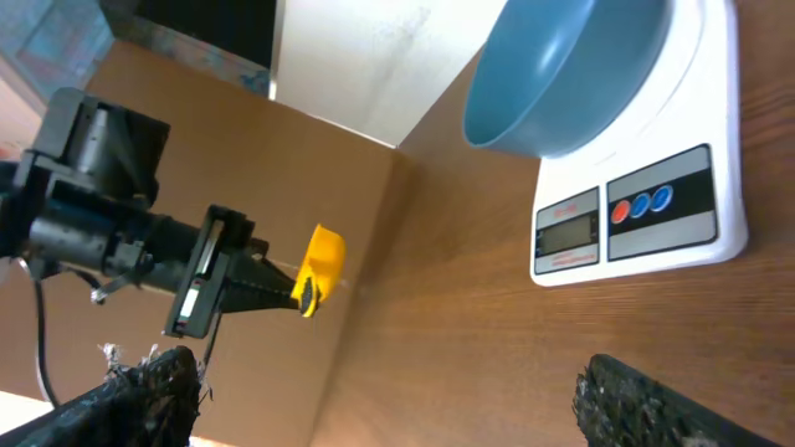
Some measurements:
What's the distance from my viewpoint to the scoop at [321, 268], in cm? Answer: 31.1 cm.
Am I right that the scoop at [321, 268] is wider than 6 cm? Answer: no
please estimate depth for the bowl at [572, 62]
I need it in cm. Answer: Looks like 21.8 cm.
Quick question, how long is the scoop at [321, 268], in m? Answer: 0.069 m.
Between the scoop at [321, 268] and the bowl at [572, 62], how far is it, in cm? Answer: That's roughly 21.7 cm.
